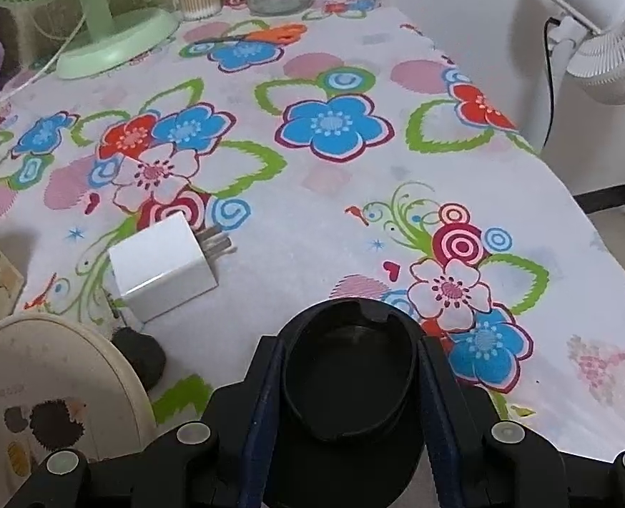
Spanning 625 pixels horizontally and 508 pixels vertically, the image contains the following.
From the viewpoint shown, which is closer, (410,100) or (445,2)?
(410,100)

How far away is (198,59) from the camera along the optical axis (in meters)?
0.41

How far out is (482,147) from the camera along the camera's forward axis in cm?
26.7

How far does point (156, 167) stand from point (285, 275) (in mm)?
138

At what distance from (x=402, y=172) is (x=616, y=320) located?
0.491 ft

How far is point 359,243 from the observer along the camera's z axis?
0.743ft

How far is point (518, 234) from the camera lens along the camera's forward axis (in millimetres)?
217

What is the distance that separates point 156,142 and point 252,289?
169 mm

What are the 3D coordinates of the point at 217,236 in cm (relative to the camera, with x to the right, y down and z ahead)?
(-5.2, -0.9, 23.5)

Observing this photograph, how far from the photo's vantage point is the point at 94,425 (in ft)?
0.35

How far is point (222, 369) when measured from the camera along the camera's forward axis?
189 mm

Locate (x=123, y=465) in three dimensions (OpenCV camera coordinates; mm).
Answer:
(-39, 42, 75)

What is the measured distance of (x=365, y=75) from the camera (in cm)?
34.4

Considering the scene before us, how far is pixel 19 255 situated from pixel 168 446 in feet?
0.83

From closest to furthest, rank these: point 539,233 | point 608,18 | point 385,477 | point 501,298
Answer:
point 385,477 → point 501,298 → point 539,233 → point 608,18

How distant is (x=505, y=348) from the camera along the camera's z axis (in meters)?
0.18

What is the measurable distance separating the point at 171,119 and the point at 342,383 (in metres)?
0.29

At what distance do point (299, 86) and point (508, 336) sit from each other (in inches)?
10.09

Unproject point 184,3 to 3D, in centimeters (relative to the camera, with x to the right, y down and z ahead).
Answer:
(-17.5, -32.6, 49.6)

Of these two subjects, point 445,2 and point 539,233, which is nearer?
point 539,233

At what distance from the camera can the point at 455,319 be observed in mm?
190

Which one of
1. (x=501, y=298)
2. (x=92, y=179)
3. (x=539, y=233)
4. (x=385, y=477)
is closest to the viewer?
(x=385, y=477)

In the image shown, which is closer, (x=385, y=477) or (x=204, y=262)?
(x=385, y=477)
